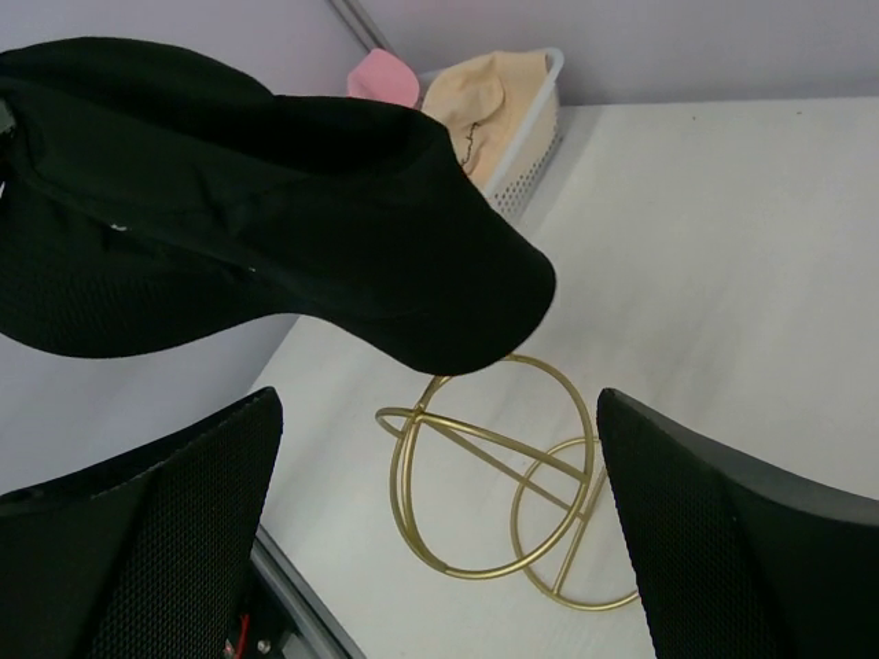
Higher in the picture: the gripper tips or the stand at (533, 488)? The gripper tips.
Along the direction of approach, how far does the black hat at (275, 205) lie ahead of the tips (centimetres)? 9.3 cm.
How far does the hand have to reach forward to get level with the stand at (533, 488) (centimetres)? 12.2 cm.
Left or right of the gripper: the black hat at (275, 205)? Left.
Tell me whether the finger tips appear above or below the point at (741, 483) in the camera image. Above.
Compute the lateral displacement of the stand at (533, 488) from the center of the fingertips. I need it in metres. Right: 0.083 m.
